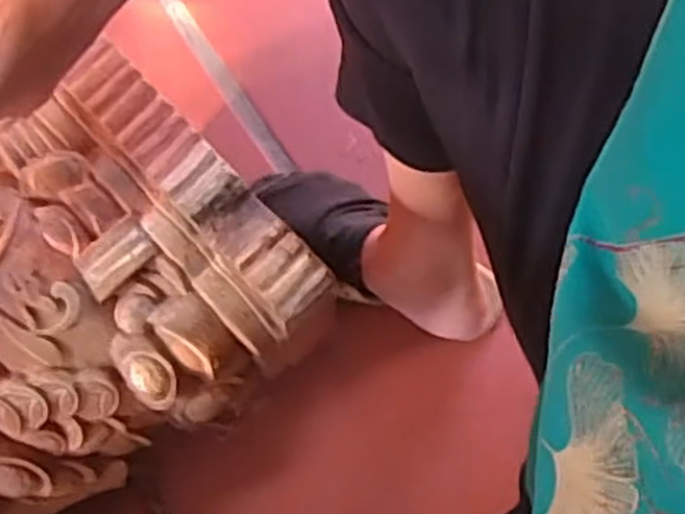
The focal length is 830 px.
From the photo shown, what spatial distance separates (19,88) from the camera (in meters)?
0.40

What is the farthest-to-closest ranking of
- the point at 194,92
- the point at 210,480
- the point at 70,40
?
the point at 194,92 → the point at 210,480 → the point at 70,40

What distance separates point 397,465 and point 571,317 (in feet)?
1.22

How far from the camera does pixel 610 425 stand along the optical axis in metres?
0.27

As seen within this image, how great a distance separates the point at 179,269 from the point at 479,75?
0.22m

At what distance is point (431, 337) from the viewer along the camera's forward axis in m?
0.69

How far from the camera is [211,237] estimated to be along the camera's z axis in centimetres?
50.7

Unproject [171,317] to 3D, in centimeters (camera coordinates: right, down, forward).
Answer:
(-10.5, 3.7, 50.2)

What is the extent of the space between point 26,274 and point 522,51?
0.31 meters

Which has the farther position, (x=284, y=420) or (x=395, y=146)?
(x=284, y=420)

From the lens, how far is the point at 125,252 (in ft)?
1.66

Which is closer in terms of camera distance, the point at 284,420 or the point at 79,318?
the point at 79,318

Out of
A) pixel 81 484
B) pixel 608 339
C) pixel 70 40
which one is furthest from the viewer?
pixel 81 484

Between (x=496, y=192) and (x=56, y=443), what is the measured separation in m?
0.31

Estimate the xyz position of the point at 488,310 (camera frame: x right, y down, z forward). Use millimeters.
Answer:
(117, 43, 671)

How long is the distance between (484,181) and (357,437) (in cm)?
30.5

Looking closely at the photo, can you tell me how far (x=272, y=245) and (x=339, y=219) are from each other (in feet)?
0.60

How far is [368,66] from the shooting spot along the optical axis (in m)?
0.45

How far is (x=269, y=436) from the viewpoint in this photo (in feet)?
2.19

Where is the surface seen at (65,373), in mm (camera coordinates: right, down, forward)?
(-171, 72, 500)

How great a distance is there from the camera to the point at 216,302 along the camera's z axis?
0.51m

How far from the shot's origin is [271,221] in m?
0.51

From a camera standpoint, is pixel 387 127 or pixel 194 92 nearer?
pixel 387 127
